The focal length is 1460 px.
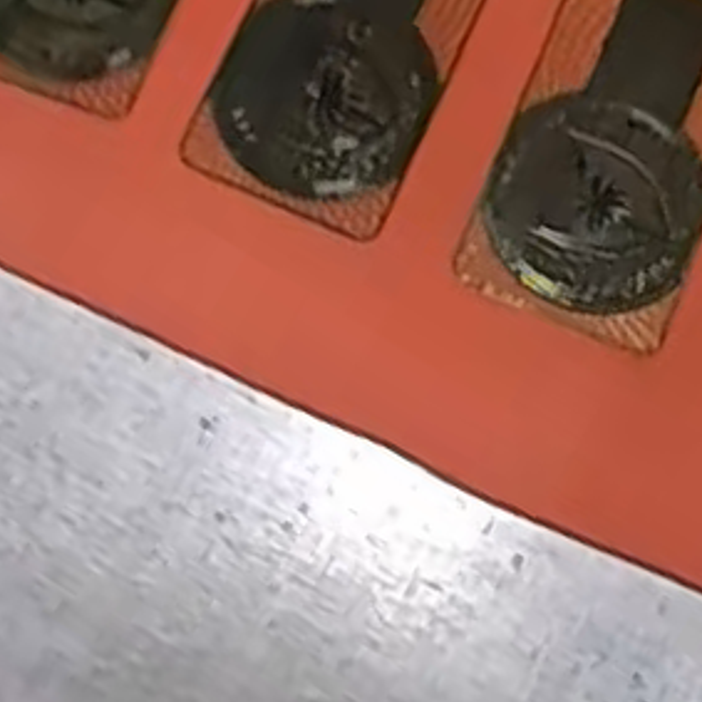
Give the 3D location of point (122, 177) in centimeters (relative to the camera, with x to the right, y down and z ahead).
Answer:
(-5.1, -3.8, 32.1)

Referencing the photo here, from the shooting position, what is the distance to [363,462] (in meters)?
0.32

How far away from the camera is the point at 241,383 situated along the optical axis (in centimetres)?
32.2

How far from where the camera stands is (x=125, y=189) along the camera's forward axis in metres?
0.32

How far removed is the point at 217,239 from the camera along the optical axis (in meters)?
0.32

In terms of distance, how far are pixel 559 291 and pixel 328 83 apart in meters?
0.07

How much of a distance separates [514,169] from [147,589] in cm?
12.0

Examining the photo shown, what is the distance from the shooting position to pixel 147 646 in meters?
0.31

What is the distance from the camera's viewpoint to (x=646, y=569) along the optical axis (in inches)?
12.39

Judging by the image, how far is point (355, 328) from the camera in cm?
32.1

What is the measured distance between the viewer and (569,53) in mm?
325

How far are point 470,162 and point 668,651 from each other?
0.369 feet

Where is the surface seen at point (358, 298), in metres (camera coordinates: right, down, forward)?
(0.002, -0.012, 0.321)

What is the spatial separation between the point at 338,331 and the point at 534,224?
0.05 metres

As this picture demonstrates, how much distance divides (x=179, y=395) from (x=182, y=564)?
0.04m

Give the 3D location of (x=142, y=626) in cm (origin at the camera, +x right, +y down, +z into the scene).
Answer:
(-4.4, 5.7, 31.3)

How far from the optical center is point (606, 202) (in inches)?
12.64

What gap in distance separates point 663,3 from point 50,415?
0.17 meters
